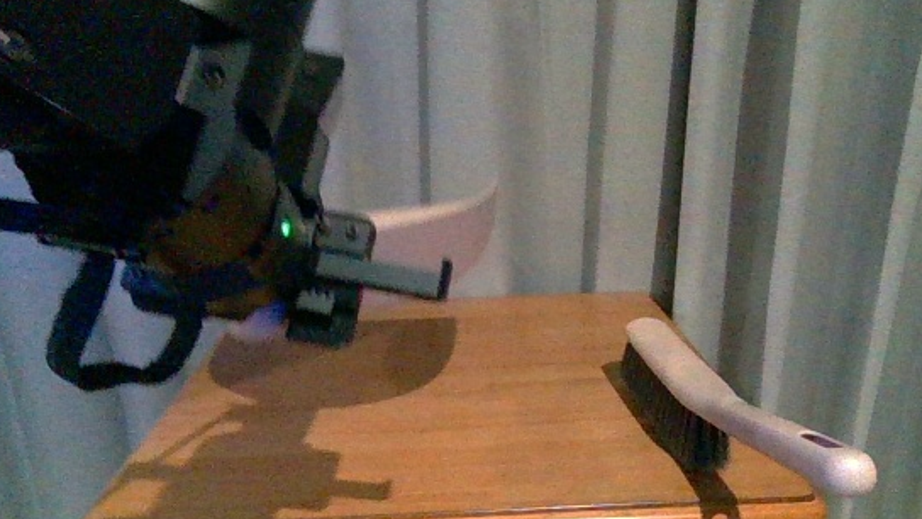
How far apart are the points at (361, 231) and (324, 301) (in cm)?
3.4
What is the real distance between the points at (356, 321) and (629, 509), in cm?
24.8
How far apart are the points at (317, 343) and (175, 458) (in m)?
0.27
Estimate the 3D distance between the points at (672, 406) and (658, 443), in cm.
2.9
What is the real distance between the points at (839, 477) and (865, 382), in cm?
62.0
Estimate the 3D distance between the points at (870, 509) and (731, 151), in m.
0.60
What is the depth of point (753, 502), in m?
0.43
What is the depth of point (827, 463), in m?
0.32
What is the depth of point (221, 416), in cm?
55.6
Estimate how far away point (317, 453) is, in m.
0.52
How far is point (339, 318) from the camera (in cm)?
28.9
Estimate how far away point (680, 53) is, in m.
0.67
